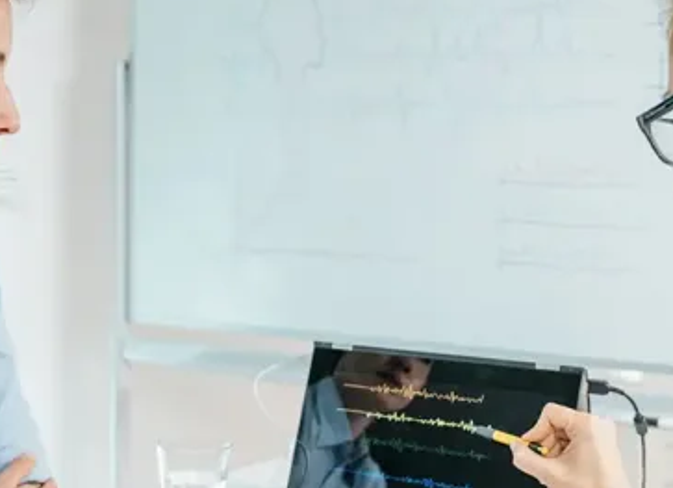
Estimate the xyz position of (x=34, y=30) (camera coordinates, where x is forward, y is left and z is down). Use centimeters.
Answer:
(229, 66, -46)

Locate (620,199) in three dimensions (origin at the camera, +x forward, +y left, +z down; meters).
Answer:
(1.57, -0.41, -0.06)

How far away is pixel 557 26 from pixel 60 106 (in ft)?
4.00

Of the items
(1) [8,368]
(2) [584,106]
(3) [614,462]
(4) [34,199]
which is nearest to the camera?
(3) [614,462]

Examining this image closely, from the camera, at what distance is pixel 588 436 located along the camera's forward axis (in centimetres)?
112

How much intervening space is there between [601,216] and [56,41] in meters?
1.33

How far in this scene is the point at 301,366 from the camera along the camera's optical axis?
1832mm

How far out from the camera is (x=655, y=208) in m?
1.55

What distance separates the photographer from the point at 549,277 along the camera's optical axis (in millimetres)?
1617

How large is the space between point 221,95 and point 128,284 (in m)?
0.42

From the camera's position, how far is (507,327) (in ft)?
5.43

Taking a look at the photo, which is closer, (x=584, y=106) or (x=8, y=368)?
(x=8, y=368)

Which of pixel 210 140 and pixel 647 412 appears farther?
pixel 210 140

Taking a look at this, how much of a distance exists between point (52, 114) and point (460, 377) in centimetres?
139

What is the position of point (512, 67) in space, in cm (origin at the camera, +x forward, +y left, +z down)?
(164, -27, -27)

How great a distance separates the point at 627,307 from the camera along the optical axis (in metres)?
1.57

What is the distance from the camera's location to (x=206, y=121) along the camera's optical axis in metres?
1.90

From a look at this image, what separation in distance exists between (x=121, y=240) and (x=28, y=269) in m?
0.40

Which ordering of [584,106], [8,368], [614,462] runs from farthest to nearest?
1. [584,106]
2. [8,368]
3. [614,462]

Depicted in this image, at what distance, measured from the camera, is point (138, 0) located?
1.95 meters

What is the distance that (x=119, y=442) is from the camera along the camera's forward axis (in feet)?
6.94

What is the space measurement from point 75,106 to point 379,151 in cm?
94
